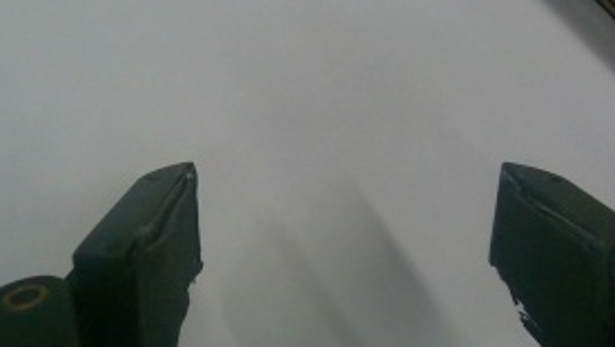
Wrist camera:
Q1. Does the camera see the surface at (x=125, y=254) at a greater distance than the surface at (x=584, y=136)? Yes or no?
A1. No

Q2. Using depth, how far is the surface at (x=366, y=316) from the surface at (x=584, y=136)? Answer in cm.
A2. 10.1 centimeters

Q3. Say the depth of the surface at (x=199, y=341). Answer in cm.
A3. 11.9 centimeters

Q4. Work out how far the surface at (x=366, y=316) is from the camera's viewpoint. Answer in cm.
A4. 12.9 centimeters

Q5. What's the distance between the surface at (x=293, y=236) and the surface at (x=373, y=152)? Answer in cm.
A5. 3.7 centimeters

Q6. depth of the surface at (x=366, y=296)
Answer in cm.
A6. 13.1 centimeters

